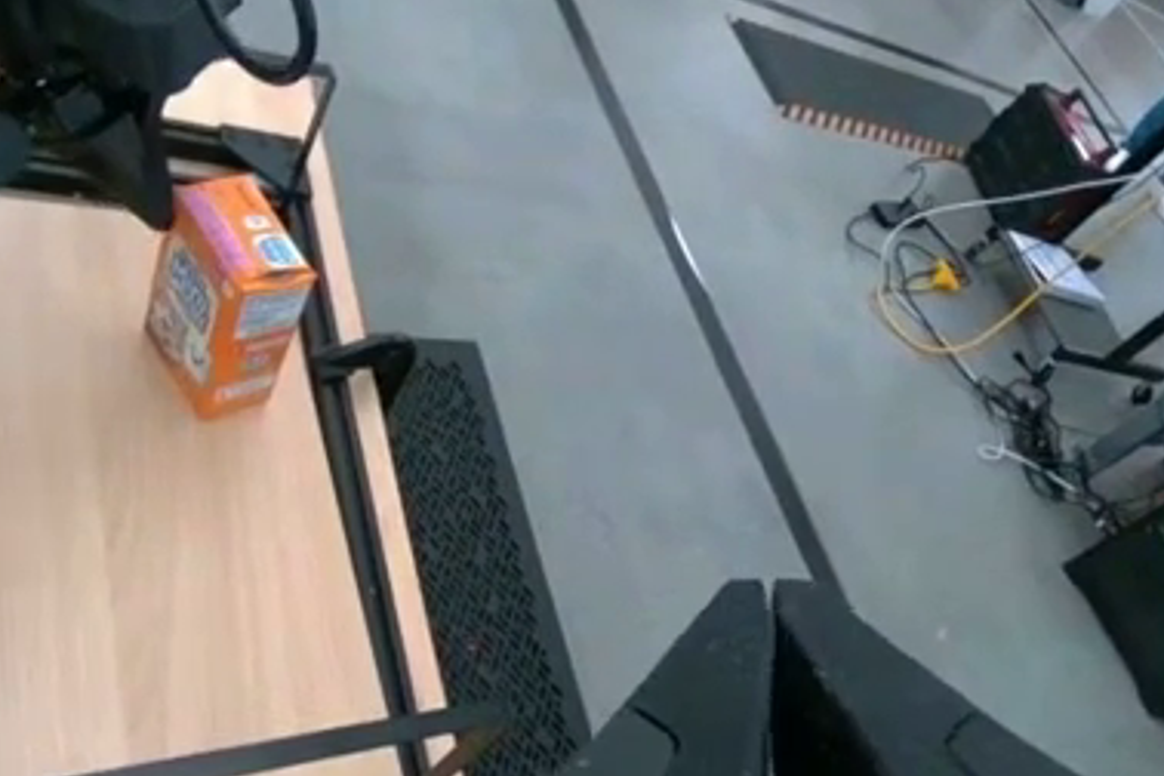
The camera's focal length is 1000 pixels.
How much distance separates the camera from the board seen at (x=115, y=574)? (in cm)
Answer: 50.4 cm
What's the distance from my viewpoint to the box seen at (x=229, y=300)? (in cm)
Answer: 50.9 cm
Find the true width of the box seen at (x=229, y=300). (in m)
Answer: 0.084 m
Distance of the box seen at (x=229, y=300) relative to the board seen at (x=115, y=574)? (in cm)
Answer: 15.1 cm
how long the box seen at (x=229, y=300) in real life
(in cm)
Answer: 13.3 cm
